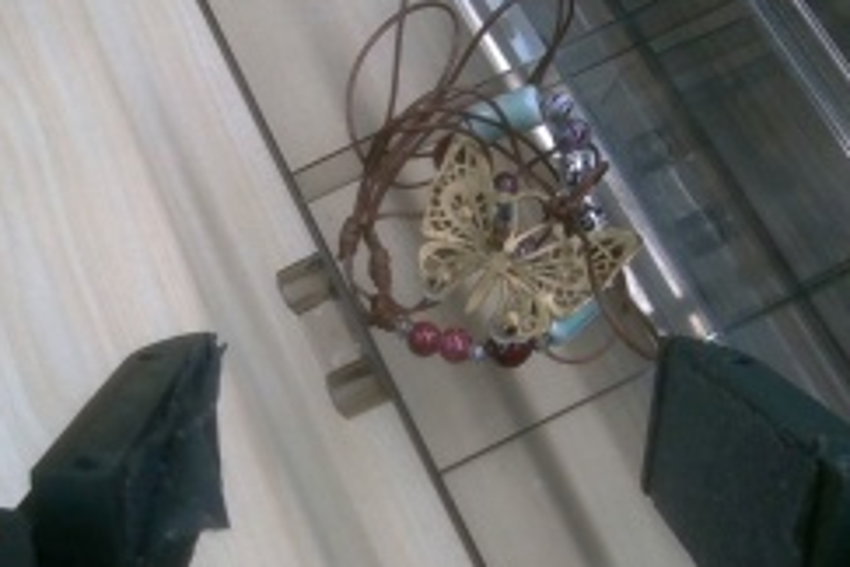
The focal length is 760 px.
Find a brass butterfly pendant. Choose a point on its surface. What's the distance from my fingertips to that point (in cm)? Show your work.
Where the fingertips would meet: at (422, 390), depth ≈ 11.2 cm
Brass butterfly pendant: at (529, 271), depth ≈ 16.4 cm
Forward = object depth - fingertip depth = 16.4 - 11.2 = 5.2 cm
Right of the fingertips ≈ 2.7 cm
Down from the fingertips ≈ -2.2 cm
Total distance = √(forward² + right² + down²) = √(5.2² + 2.7² + (-2.2)²) = 6.3 cm
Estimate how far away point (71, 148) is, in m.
0.249
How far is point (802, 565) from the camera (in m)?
0.072
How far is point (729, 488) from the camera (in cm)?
8.4
